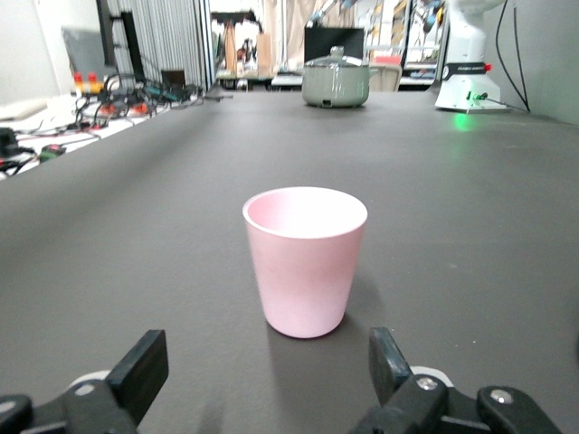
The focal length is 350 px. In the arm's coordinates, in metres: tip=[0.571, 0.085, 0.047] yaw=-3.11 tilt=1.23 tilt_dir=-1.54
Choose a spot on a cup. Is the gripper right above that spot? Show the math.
Cup: pixel (304, 260)
Going straight down, the gripper lands at: (274, 409)
Error right in the image ≈ 0.017 m
Error up in the image ≈ 0.041 m
Image right, in the arm's axes = (cos(yaw), sin(yaw)) = (cos(-3.11), sin(-3.11)) = (-1.000, -0.032)
Image up, in the arm's axes = (-sin(yaw), cos(yaw)) = (0.032, -1.000)
Move = error right · image right + error up · image up = 0.017 · (-1.000, -0.032) + 0.041 · (0.032, -1.000) = (-0.016, -0.042) m
New position = tip + move = (0.571, 0.085) + (-0.016, -0.042) = (0.555, 0.043) m
Length of the move = √((-0.016)² + (-0.042)²) = 0.045 m
Lined up (within 0.02 m)? 0.045 ≥ 0.02, so no
